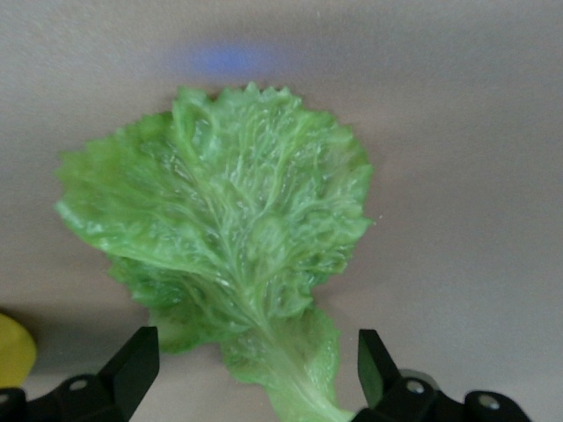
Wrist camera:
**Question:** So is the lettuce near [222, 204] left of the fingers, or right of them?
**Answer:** left

